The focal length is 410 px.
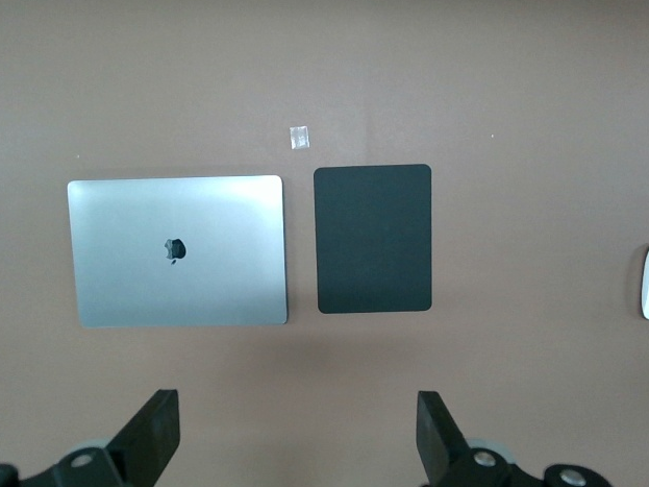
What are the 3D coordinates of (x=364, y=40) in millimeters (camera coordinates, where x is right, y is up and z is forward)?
(53, 273, 543)

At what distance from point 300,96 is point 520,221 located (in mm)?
352

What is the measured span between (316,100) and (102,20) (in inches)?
12.23

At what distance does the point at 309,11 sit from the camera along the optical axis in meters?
0.541

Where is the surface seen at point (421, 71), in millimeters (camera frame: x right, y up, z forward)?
(131, 233, 546)

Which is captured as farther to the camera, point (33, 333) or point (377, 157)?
point (33, 333)

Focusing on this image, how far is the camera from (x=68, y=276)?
0.586m

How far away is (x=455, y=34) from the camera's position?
540 mm

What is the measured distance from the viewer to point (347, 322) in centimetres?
58.4

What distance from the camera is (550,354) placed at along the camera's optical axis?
22.96 inches

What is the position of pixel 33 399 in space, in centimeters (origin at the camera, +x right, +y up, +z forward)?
(-44.3, -23.8, 60.7)

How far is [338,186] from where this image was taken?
0.563m

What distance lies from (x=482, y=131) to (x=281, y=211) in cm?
29.7

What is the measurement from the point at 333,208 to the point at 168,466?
47.0 centimetres

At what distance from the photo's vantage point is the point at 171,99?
1.827 ft

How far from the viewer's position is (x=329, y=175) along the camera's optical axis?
0.562 meters

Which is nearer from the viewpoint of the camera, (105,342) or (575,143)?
(575,143)

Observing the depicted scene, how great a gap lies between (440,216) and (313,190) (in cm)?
18.2

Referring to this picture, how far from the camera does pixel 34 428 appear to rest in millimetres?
612

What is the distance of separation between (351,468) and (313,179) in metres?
0.437
